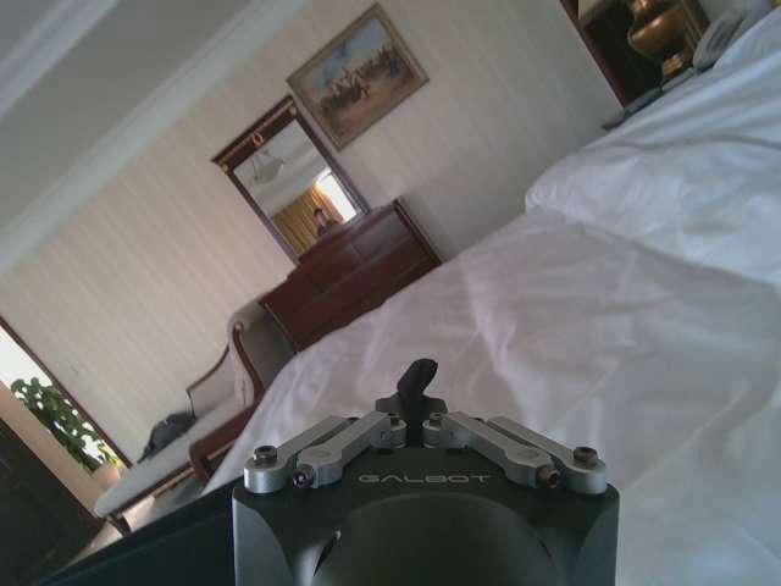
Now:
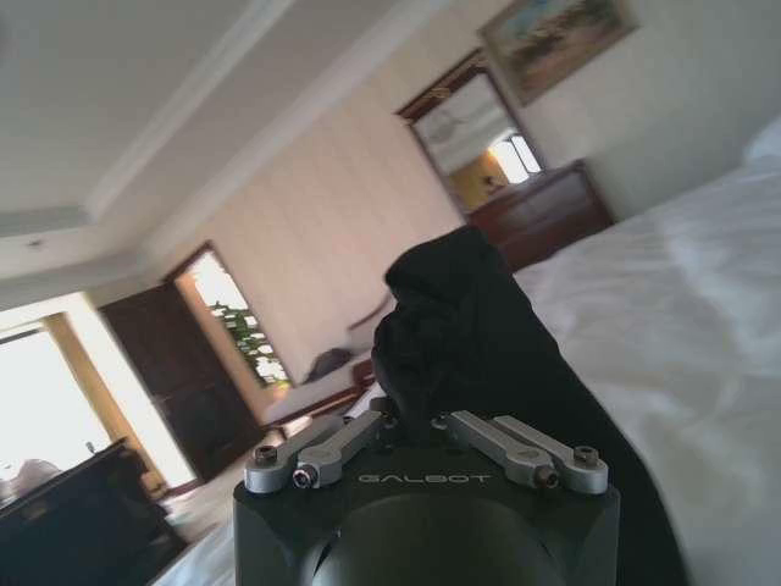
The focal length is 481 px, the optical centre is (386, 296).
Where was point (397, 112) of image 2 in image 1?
[212, 159]
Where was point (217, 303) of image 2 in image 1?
[20, 382]
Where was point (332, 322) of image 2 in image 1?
[166, 385]
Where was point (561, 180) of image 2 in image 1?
[383, 219]
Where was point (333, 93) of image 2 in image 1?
[139, 140]
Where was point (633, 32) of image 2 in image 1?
[426, 84]
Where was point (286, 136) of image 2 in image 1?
[86, 187]
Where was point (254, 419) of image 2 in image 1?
[87, 511]
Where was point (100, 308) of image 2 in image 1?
out of view
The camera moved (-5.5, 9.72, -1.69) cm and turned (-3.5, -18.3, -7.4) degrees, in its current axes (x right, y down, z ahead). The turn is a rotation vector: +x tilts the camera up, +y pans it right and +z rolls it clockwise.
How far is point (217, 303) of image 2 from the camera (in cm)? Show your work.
In image 1: (20, 382)
Lens distortion: small
With the camera's turn undone = (20, 382) rotated by (3.5, 18.3, 7.4) degrees = (217, 310)
Parallax in y = 310 - 303 = 7 px, too small to triangulate
Estimated depth: about 533.9 cm
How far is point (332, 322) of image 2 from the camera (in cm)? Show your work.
In image 1: (166, 385)
Lens distortion: small
With the camera's turn undone = (166, 385) rotated by (3.5, 18.3, 7.4) degrees = (327, 331)
Parallax in y = 331 - 322 = 9 px, too small to triangulate
Estimated depth: about 444.1 cm
